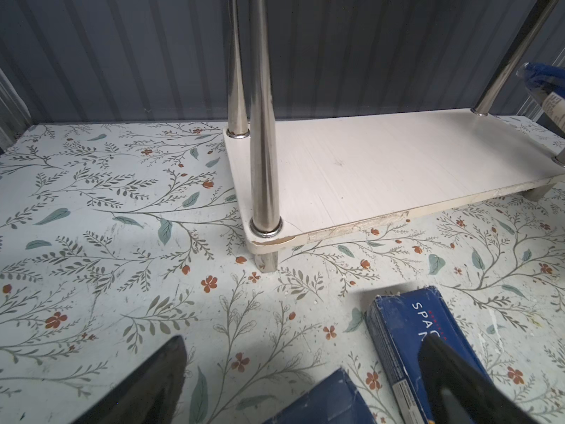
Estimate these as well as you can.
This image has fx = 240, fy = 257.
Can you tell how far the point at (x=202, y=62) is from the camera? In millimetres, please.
452 mm
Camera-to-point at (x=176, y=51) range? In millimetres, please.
435 mm
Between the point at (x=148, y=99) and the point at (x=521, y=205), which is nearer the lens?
The point at (x=521, y=205)
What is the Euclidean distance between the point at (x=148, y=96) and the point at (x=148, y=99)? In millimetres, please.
5 mm
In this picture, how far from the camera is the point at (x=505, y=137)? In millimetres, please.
362 mm
